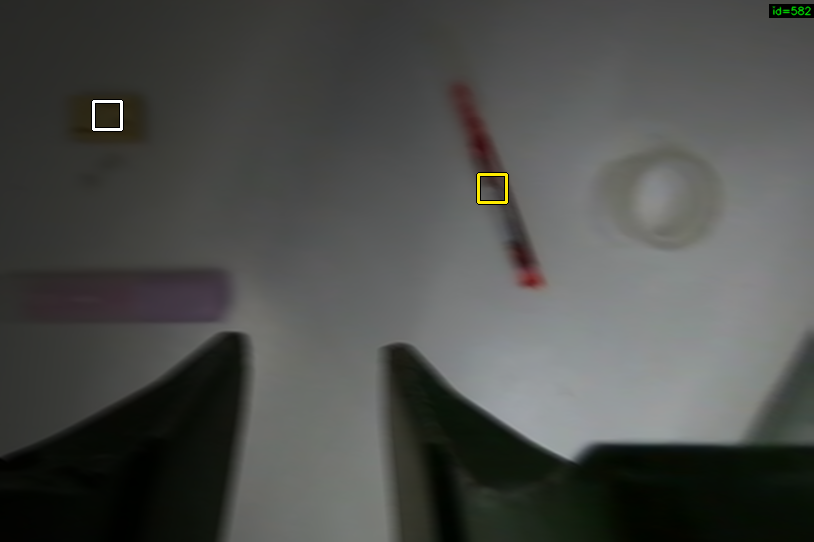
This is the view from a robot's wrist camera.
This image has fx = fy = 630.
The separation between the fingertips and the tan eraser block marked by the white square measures 21.2 centimetres.
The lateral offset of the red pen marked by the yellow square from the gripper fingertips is 8.5 centimetres right.
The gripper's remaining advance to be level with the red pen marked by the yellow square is 16.2 centimetres.
